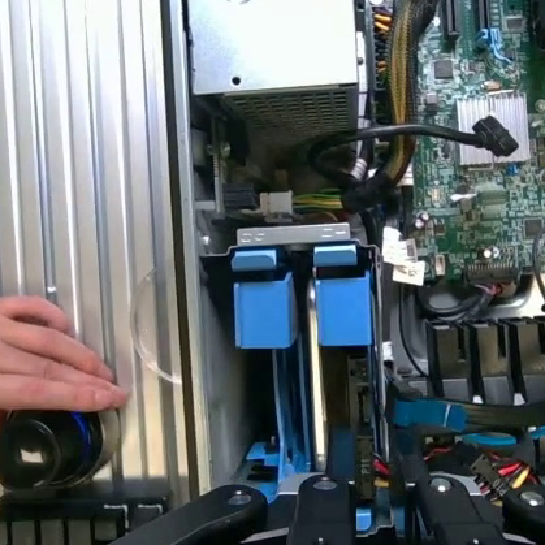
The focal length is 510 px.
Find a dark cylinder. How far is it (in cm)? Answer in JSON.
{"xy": [43, 448], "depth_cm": 31.8}
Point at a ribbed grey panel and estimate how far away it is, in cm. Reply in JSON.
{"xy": [48, 129], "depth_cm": 36.9}
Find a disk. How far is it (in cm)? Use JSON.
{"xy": [344, 312], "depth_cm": 19.9}
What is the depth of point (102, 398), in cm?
33.9
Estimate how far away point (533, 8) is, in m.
0.307
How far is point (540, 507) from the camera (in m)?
0.096
